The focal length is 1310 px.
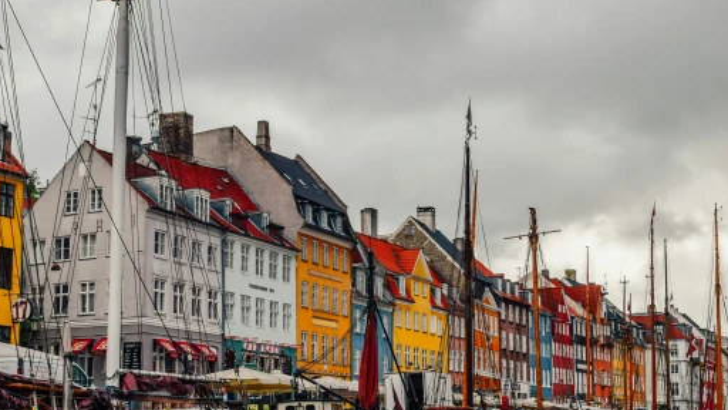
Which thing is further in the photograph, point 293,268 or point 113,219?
point 293,268

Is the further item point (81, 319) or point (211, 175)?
point (211, 175)

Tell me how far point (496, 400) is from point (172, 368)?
19.3 m

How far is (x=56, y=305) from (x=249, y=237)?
12145 mm

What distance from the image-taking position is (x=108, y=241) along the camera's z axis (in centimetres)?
6618

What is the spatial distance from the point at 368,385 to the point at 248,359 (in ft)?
66.4

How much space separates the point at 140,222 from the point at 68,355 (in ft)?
112

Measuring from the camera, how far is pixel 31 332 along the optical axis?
210ft

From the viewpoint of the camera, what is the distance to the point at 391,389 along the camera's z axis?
63.5 m

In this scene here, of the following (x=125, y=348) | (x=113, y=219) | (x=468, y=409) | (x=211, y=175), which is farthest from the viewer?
(x=211, y=175)

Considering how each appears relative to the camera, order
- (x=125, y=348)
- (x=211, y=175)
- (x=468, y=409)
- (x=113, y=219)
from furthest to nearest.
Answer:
(x=211, y=175) → (x=125, y=348) → (x=468, y=409) → (x=113, y=219)

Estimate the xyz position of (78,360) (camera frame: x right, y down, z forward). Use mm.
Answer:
(-14324, 7834, 66228)

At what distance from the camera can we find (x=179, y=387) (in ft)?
134

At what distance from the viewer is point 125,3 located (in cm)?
4153

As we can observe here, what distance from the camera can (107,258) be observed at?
65405 mm

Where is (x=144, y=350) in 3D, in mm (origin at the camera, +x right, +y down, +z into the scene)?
(-10702, 7110, 64129)

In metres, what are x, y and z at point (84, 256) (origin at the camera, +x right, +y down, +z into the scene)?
(-14.11, 2.63, 66.77)

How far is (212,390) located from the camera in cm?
4239

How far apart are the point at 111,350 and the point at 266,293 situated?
38.6 metres

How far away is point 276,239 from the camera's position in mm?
77562

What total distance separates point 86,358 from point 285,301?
15685 mm

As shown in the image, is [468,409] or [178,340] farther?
[178,340]

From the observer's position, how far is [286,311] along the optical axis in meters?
78.5
